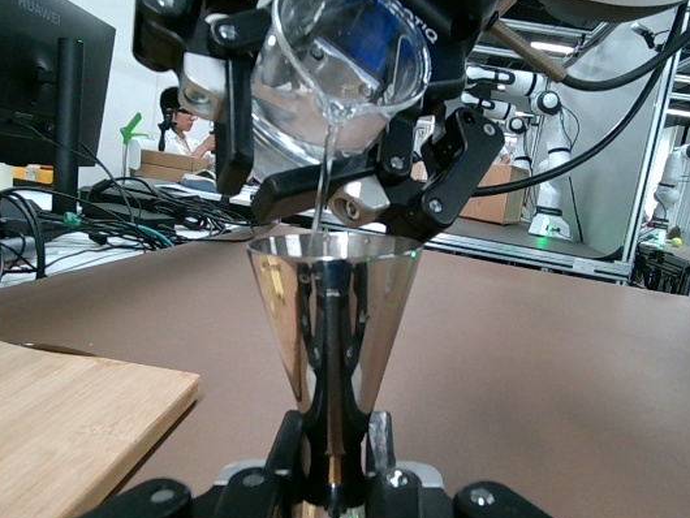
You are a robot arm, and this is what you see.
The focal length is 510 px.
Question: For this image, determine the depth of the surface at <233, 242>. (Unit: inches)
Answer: About 41.3 inches.

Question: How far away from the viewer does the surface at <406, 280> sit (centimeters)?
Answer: Depth: 12.1 centimeters.

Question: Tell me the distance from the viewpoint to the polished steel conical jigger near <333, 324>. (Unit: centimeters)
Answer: I'd estimate 11.4 centimeters.

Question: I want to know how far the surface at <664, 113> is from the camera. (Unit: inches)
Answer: About 70.5 inches.

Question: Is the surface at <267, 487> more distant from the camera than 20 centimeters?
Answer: no

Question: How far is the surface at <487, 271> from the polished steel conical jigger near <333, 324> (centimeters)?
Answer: Straight line: 113.6 centimeters.

